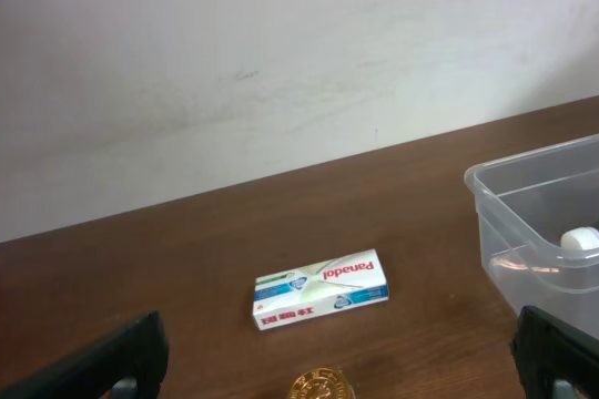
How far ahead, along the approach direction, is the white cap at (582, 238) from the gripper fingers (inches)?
6.8 inches
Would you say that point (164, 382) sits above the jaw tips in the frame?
no
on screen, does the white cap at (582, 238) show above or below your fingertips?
above
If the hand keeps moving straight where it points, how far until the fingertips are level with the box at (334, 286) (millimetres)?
188 millimetres
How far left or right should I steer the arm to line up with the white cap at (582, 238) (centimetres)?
19.1 centimetres to the right
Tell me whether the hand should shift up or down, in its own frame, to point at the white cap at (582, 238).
down
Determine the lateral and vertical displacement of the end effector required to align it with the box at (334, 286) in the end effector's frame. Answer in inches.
0.3 inches to the left and 5.6 inches down
